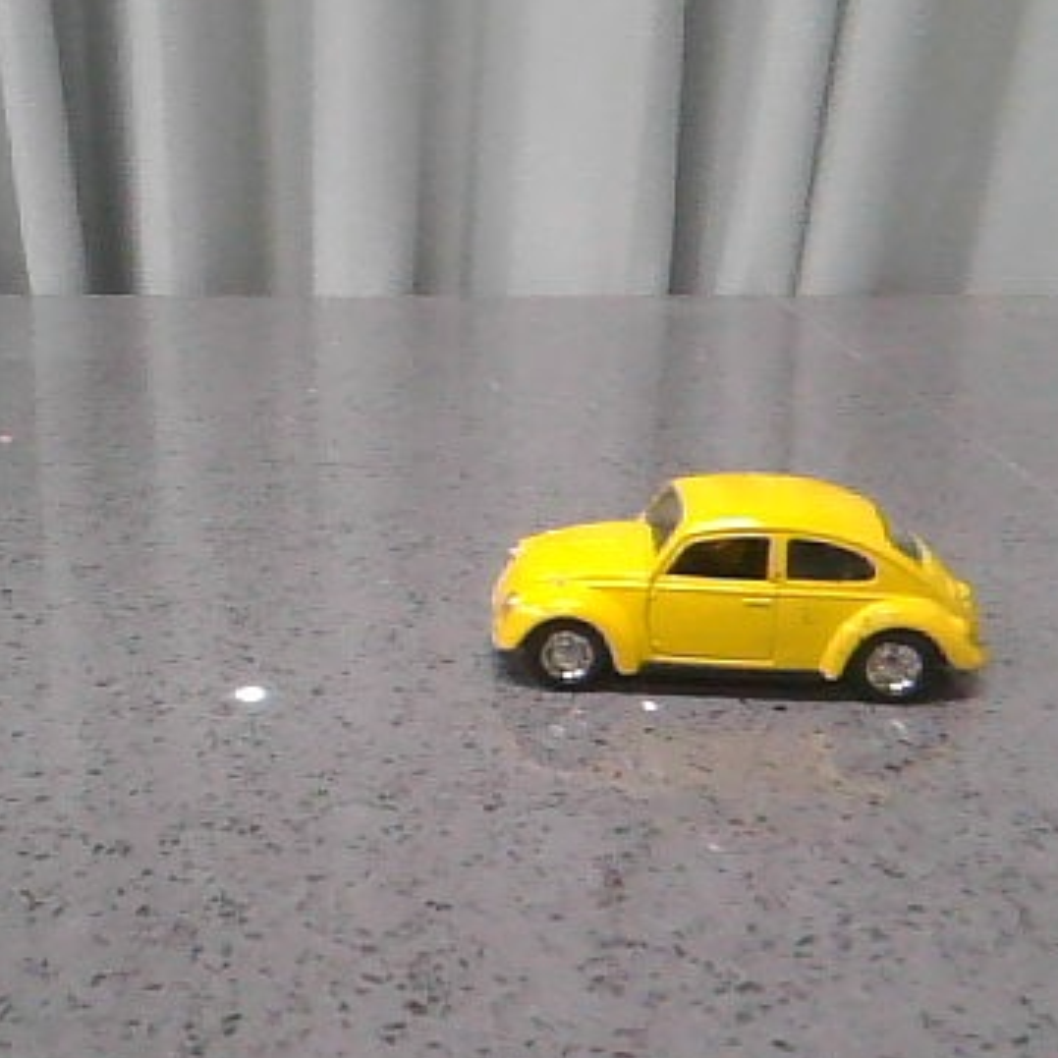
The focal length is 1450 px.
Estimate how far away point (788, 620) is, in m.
0.303
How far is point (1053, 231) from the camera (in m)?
0.786
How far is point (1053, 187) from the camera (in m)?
0.781
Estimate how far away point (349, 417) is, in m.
0.778
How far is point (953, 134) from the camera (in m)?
0.760
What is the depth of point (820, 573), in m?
0.304
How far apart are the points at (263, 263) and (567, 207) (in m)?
0.190
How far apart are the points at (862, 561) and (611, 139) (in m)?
0.483
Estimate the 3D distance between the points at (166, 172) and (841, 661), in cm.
54.8
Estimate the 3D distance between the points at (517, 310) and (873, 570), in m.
0.499
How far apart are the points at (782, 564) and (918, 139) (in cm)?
53.8
